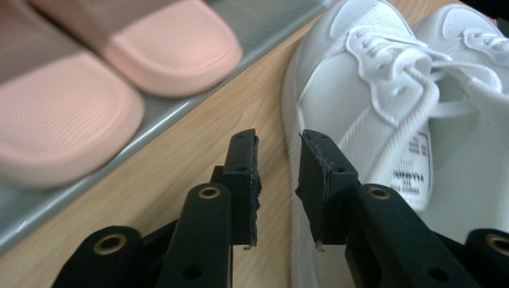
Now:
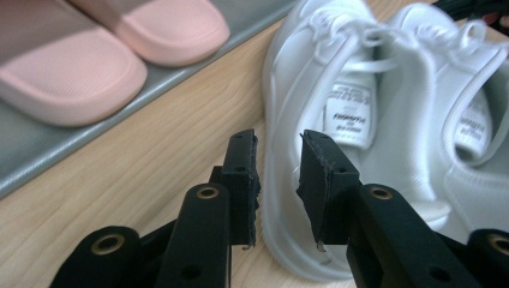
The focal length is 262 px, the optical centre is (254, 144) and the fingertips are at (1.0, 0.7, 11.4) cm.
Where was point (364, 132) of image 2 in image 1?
[423, 193]
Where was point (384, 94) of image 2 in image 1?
[441, 140]
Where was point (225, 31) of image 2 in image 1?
[236, 53]
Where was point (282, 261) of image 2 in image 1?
out of view
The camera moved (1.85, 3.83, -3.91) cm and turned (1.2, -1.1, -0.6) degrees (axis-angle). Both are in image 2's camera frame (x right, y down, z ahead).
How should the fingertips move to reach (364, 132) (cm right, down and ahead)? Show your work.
In image 1: (423, 193)
Lens distortion: small
With the camera's turn undone = (423, 193) rotated by (-1.2, 1.1, 0.6) degrees = (430, 201)
Shift in y = 201 − 132 = 69 px
Pixels from centre = 201 − 144 = 57 px
Depth = (focal length × move down − pixels from centre × move ahead) ÷ shift = (262 × 3.83 − 57 × (-3.91)) ÷ 69 = (1003.46 − (-222.87)) ÷ 69 = 1226.33 ÷ 69 = 17.8 cm
Right of the camera = (x − centre x) × depth ÷ focal length = (364 − 254) × 17.8 ÷ 262 = 7.5 cm
Down from the camera = (y − centre y) × depth ÷ focal length = (132 − 144) × 17.8 ÷ 262 = -0.8 cm
Offset = (right, down, depth) − fingertips = (7.5, -0.8, 17.8) − (1.0, 0.7, 11.4) = (6.5, -1.5, 6.4) cm
If I closed now, would that point be between the fingertips? no
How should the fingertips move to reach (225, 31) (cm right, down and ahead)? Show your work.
In image 1: (236, 53)
Lens distortion: small
With the camera's turn undone = (236, 53) rotated by (-1.2, 1.1, 0.6) degrees = (242, 59)
Shift in y = 59 − 31 = 28 px
Pixels from centre = 59 − 144 = -85 px
Depth = (focal length × move down − pixels from centre × move ahead) ÷ shift = (262 × 3.83 − (-85) × (-3.91)) ÷ 28 = (1003.46 − 332.35) ÷ 28 = 671.11 ÷ 28 = 24.0 cm
Right of the camera = (x − centre x) × depth ÷ focal length = (225 − 254) × 24.0 ÷ 262 = -2.7 cm
Down from the camera = (y − centre y) × depth ÷ focal length = (31 − 144) × 24.0 ÷ 262 = -10.4 cm
Offset = (right, down, depth) − fingertips = (-2.7, -10.4, 24.0) − (1.0, 0.7, 11.4) = (-3.7, -11.1, 12.6) cm
If I closed now, would that point be between the fingertips? no
